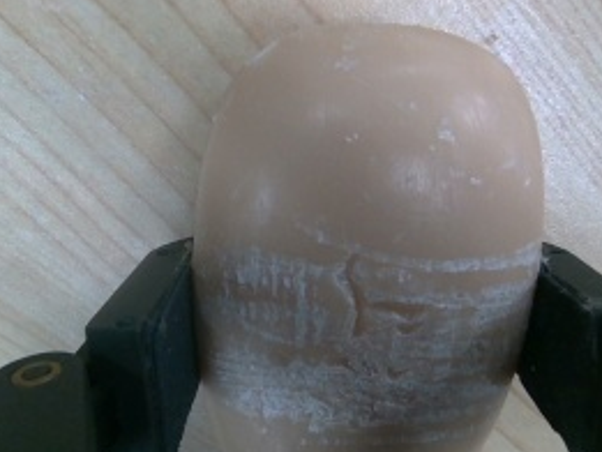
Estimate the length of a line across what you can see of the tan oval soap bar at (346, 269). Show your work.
Actual size ≈ 5.3 cm
Edge pixels: (194, 269), (536, 269)
Apparent size = 536 − 194 = 342 px
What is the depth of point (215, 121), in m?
0.086
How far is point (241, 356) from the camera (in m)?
0.077
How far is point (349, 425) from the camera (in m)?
0.077
